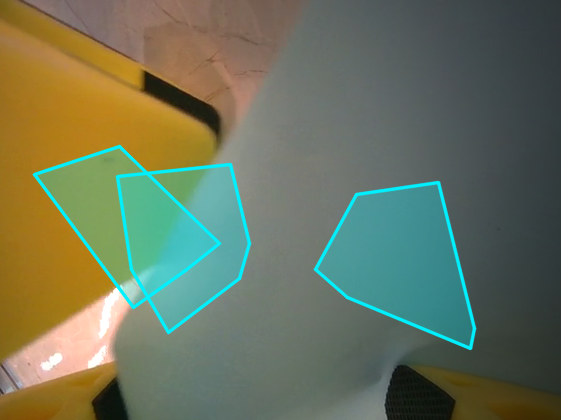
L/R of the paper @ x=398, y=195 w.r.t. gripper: Right
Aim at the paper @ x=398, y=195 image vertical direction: Up
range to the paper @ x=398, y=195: 73 mm
